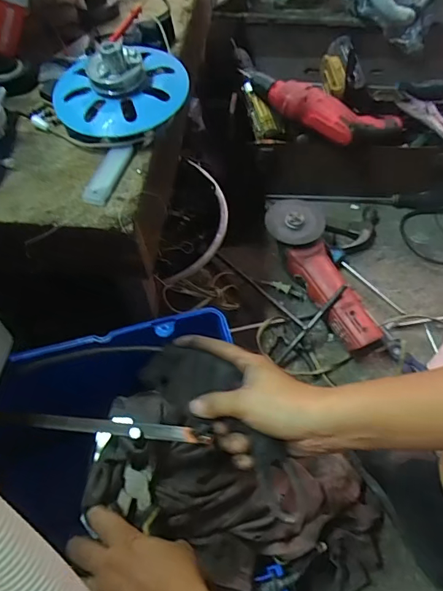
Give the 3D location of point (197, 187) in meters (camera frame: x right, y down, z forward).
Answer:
(-0.040, -0.181, 0.745)

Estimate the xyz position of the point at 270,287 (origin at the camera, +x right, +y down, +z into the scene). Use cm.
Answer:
(8.5, -1.3, 77.3)

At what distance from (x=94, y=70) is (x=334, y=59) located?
48.7 cm

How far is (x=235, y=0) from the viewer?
0.900m

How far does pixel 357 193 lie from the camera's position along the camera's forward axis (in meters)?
0.862

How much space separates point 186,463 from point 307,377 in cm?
29.4

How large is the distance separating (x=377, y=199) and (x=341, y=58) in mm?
262

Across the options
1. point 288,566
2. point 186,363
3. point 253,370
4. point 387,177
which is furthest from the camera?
point 387,177

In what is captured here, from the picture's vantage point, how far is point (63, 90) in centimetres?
50.9

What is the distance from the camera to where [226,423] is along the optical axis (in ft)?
1.232

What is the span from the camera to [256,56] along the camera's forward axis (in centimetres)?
95.2

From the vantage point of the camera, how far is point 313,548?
49.8 cm

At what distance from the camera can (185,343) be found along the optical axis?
0.413 metres

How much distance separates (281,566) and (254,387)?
251mm

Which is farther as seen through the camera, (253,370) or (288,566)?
(288,566)

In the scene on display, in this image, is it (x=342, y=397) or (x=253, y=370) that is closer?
(x=342, y=397)

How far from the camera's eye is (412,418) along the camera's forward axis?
320 millimetres

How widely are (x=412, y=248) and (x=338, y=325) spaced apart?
25.5 cm

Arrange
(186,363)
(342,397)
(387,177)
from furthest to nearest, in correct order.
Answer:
(387,177) → (186,363) → (342,397)

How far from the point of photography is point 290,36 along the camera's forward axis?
0.900 m

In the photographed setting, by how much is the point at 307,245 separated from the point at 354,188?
193mm

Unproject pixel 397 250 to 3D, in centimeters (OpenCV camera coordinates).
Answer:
(32.4, -8.3, 81.7)

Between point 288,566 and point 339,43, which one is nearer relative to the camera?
point 288,566
